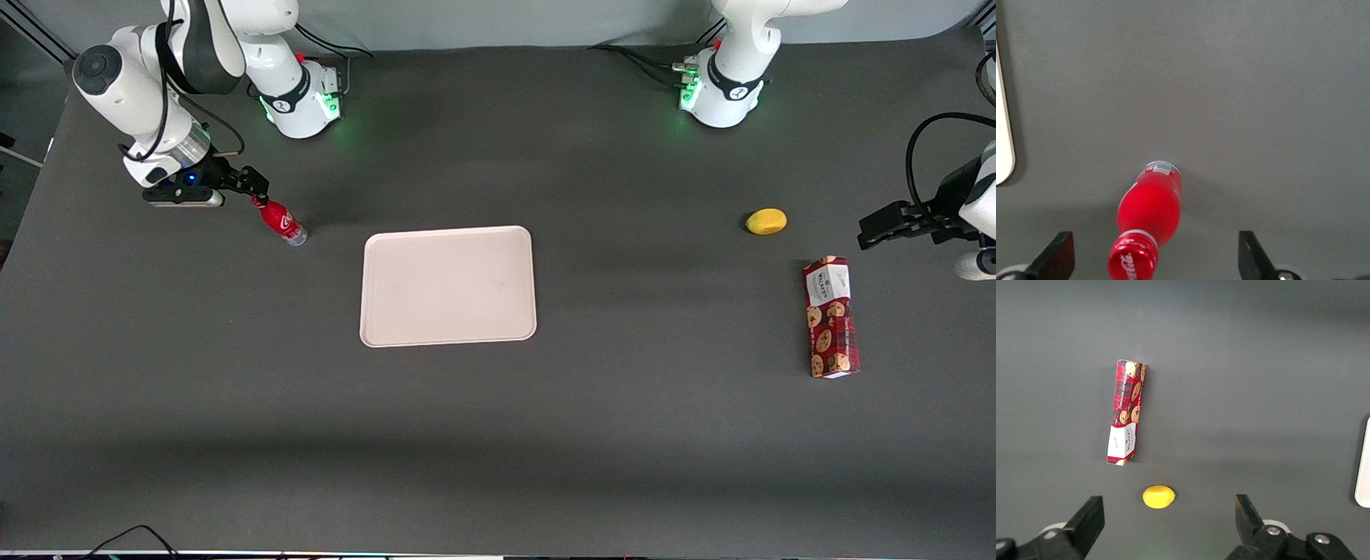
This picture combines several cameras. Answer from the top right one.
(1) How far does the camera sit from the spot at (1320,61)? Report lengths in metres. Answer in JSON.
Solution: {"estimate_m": 0.327}
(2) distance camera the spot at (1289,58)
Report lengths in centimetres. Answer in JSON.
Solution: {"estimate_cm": 32.6}
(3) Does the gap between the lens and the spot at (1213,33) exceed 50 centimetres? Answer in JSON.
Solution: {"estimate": false}
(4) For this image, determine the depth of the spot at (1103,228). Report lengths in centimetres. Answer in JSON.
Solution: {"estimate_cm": 34.7}
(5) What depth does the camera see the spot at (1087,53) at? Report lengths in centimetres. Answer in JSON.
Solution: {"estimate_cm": 32.3}
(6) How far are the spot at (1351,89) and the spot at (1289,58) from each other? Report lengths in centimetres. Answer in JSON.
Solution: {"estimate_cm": 8.2}
